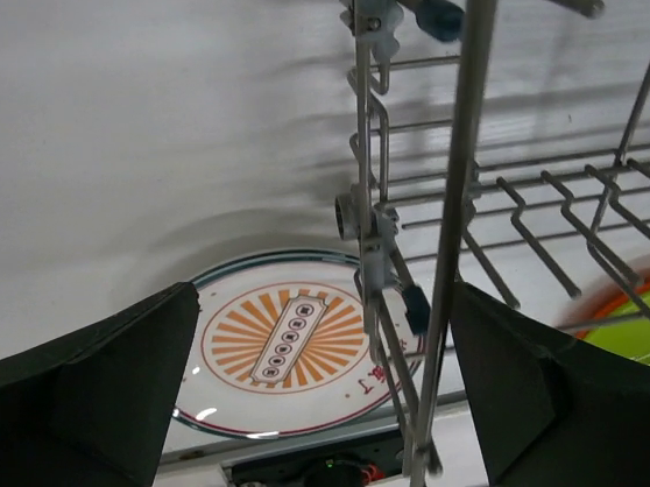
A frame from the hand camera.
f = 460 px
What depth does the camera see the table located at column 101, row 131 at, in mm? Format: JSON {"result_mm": 222}
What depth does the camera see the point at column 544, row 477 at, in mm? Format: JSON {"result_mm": 80}
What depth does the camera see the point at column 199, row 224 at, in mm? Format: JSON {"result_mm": 266}
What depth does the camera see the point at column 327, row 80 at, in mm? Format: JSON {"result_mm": 224}
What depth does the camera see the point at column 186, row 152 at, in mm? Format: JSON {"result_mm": 236}
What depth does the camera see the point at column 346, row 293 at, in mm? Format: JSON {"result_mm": 317}
